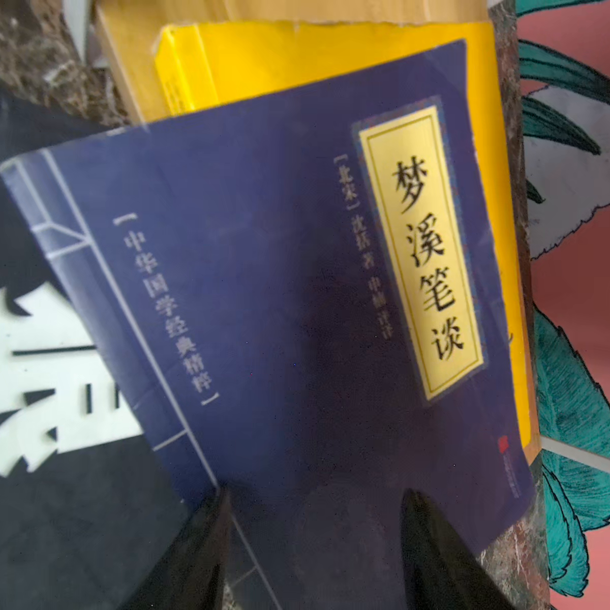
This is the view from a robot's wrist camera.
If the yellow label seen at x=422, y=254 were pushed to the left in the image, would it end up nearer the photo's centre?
yes
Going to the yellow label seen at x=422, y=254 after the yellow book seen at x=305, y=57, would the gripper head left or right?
right
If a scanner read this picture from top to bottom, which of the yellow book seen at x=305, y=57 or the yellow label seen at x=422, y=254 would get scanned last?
the yellow label
